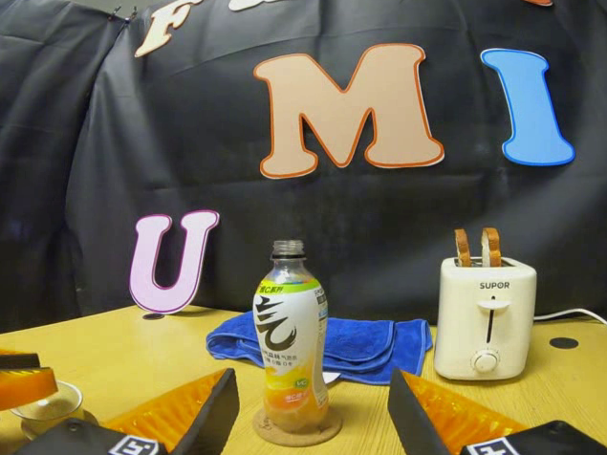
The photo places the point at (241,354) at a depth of 38.8 centimetres.
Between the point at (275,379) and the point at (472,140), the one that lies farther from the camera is the point at (472,140).
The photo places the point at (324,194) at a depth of 55.2 centimetres.
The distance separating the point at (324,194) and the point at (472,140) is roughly 29.1 centimetres.
